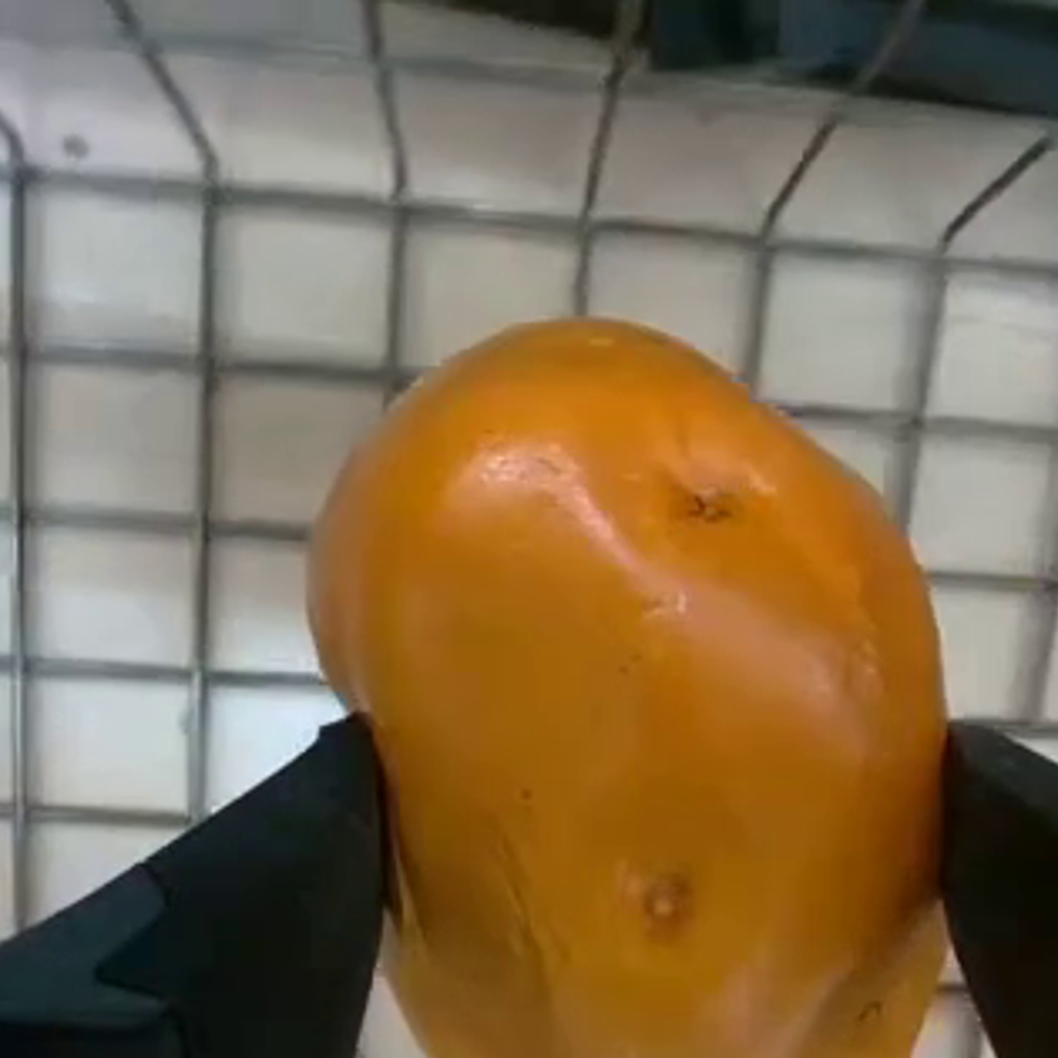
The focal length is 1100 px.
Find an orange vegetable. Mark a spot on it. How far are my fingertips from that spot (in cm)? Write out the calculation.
Where the fingertips would meet: pixel (691, 784), depth: about 10.9 cm
Orange vegetable: pixel (623, 602), depth: about 9.3 cm
Forward = object depth - fingertip depth = 9.3 - 10.9 = -1.6 cm
Right of the fingertips: about -0.7 cm
Down from the fingertips: about -1.8 cm
Total distance = sqrt(forward^2 + right^2 + down^2) = sqrt((-1.6)^2 + (-0.7)^2 + (-1.8)^2) = 2.5 cm
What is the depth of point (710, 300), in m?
0.178
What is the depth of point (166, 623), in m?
0.181
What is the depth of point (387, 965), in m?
0.107
